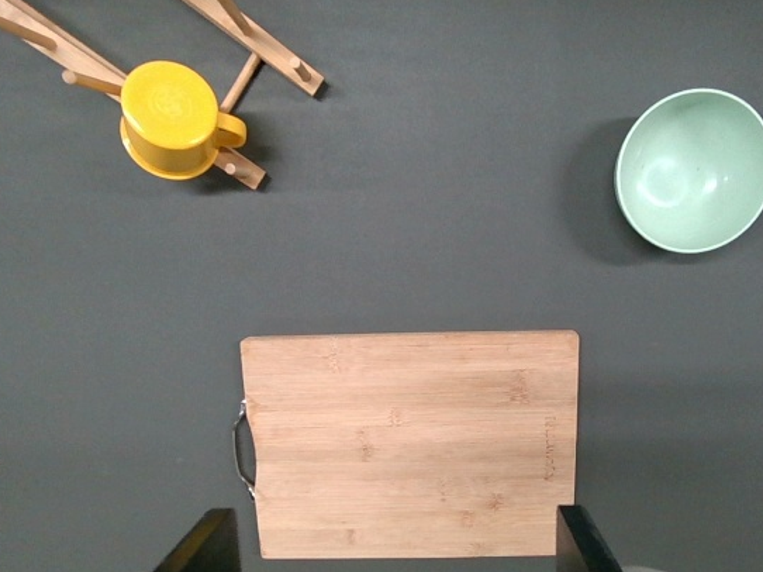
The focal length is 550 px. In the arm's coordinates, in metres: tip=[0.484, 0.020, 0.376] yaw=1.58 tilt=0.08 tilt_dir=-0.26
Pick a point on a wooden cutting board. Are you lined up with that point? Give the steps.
Wooden cutting board: at (408, 443)
Where the gripper would land: (431, 336)
Gap right in the image ≈ -0.025 m
Gap up in the image ≈ -0.109 m
Image right, in the arm's axes = (cos(yaw), sin(yaw)) = (cos(1.58), sin(1.58)) = (-0.009, 1.000)
Image up, in the arm's axes = (-sin(yaw), cos(yaw)) = (-1.000, -0.009)
Move = gap right * image right + gap up * image up = -0.025 * (-0.009, 1.000) + (-0.109) * (-1.000, -0.009) = (0.109, -0.024) m
Target = tip + move = (0.484, 0.020) + (0.109, -0.024) = (0.593, -0.004) m
Distance to move = sqrt(0.109^2 + (-0.024)^2) = 0.112 m
Lined up (within 0.02 m)? 0.112 >= 0.02, so no
